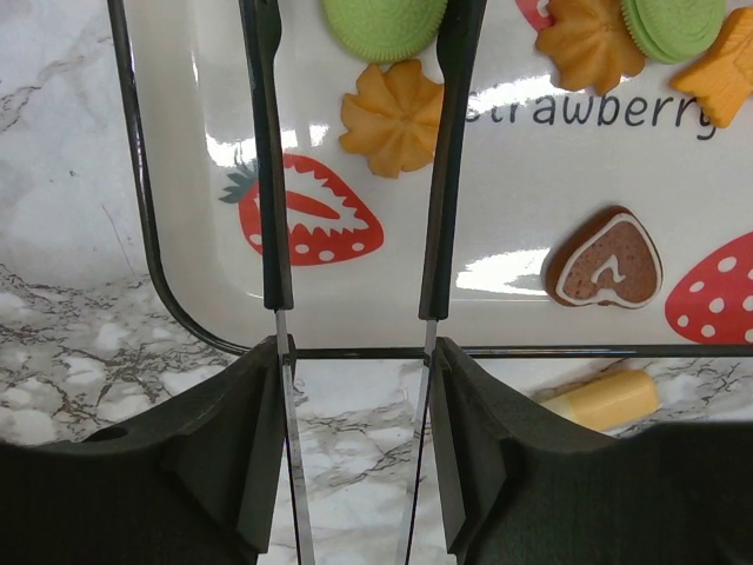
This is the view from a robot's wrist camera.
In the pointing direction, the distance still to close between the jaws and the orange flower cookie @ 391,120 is 3.1in.
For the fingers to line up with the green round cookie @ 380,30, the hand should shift 0.3in to the right.
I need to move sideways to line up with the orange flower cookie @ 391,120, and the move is 0.4in to the right.
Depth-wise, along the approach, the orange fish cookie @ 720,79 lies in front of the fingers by 3.4in.
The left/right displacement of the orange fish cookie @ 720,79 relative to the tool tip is 5.3in to the right.
